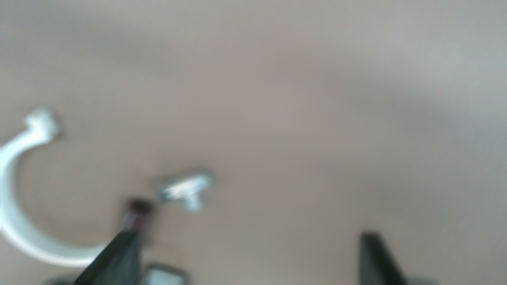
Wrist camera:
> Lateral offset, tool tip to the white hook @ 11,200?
left: 0.29 m
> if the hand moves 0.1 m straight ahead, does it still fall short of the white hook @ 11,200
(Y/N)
Y
